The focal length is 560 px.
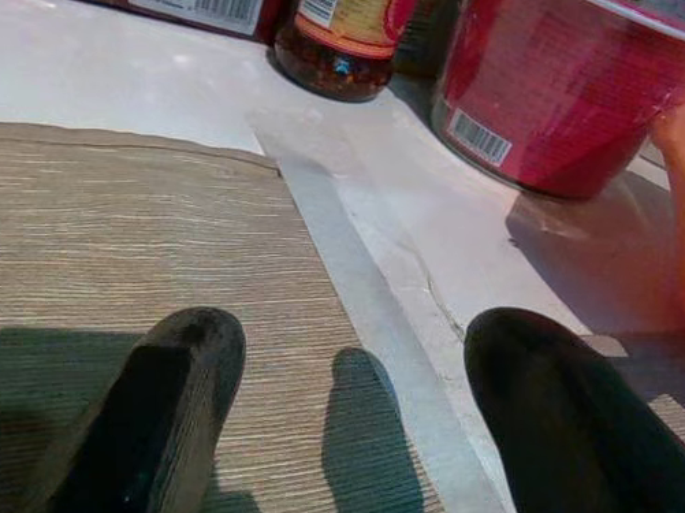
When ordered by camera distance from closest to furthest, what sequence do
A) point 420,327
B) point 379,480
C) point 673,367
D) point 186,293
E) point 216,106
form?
point 379,480 → point 186,293 → point 420,327 → point 673,367 → point 216,106

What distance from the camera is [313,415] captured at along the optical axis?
13.0 centimetres

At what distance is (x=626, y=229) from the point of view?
0.281 m

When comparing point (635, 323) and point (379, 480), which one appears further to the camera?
point (635, 323)

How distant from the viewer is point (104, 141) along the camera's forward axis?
18.3 cm

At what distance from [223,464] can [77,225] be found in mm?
81

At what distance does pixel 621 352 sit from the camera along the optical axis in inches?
7.72

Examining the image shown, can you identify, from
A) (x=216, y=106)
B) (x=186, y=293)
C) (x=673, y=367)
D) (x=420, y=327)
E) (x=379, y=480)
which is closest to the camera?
(x=379, y=480)

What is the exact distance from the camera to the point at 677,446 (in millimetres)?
65

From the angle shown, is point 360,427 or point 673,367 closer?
point 360,427

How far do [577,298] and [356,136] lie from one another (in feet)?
0.389

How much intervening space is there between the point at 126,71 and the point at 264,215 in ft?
0.340

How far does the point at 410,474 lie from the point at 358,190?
121 millimetres

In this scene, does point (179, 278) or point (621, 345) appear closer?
point (179, 278)

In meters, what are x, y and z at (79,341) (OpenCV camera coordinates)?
(-0.060, 0.020, 0.123)

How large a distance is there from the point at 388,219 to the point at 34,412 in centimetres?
14.0

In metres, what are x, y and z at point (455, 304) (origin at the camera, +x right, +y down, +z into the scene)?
(0.037, 0.016, 0.185)

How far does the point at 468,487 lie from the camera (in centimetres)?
13.1

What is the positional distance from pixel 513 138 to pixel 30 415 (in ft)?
0.739

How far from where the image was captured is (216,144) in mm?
211

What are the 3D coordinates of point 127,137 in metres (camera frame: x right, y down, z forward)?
(-0.075, -0.041, 0.190)

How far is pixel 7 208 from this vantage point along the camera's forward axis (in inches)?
5.74

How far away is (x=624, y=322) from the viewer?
0.212 meters
